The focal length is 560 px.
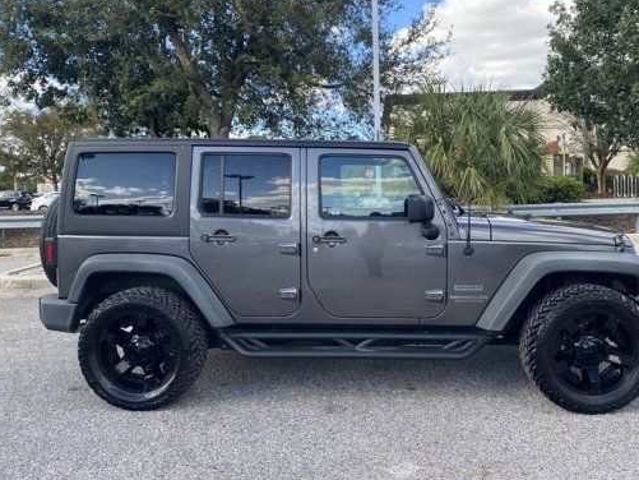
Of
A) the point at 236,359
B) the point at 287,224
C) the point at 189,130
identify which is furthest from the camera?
the point at 189,130

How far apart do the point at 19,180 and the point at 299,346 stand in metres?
54.4

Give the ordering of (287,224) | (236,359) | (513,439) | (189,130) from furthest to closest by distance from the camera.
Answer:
(189,130) > (236,359) > (287,224) > (513,439)

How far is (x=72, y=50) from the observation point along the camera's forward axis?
1245 cm

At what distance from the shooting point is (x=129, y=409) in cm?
400

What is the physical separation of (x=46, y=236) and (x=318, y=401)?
2335mm

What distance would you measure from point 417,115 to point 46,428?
29.6 ft

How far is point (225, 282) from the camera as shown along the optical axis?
4.01m

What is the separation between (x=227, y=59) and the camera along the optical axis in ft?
40.1

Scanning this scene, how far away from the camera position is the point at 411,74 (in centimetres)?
1330

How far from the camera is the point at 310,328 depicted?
13.3ft

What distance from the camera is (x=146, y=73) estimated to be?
12898mm

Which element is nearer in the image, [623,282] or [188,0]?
[623,282]

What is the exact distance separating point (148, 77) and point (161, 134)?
256 cm

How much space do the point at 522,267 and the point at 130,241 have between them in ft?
8.98

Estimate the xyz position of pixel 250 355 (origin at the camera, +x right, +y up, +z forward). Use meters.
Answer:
(-0.48, -0.81, 4.00)

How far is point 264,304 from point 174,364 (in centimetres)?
74

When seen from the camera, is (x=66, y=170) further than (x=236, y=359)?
No

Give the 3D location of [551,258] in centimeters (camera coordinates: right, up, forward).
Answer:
(157, -13, 373)

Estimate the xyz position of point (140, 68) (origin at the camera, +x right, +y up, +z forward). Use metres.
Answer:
(-3.95, 3.81, 12.77)

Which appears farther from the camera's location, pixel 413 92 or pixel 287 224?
pixel 413 92

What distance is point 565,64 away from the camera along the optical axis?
14776 millimetres

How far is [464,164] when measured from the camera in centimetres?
1043
